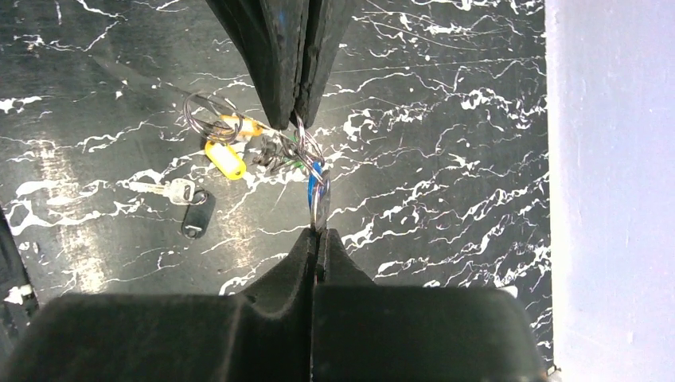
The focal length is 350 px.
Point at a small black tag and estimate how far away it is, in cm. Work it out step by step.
Location: (195, 213)
Opposite edges: (189, 238), (206, 191)
Size in pixels = √((206 - 189)² + (238 - 191)²) = 50 px
Real size ≈ 4.8 cm
Distance from the camera = focal length × real size / size in pixels = 350 × 4.8 / 50 = 33.6 cm
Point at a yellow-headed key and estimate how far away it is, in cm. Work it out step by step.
Location: (224, 161)
Opposite edges: (208, 140), (242, 177)
Size in pixels = √((242 - 208)² + (177 - 140)²) = 50 px
Real size ≈ 4.7 cm
Distance from the camera = focal length × real size / size in pixels = 350 × 4.7 / 50 = 32.9 cm
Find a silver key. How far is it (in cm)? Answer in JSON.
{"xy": [171, 190], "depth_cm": 31.5}
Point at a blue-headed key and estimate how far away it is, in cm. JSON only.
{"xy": [312, 184], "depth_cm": 13.8}
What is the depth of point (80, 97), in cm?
27.6
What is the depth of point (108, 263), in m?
0.299
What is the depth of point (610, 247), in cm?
56.0
